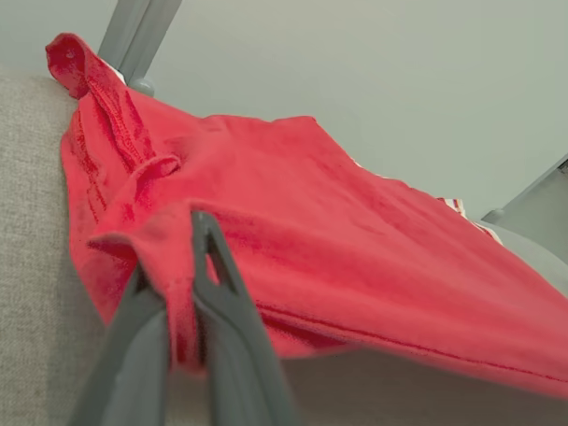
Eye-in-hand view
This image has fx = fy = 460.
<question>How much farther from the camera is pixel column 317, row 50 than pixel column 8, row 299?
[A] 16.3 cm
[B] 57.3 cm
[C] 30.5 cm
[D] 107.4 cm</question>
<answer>B</answer>
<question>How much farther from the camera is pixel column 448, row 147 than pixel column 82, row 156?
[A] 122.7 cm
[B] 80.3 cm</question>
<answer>B</answer>
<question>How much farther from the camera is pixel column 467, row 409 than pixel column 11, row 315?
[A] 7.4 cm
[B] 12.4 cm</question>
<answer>B</answer>
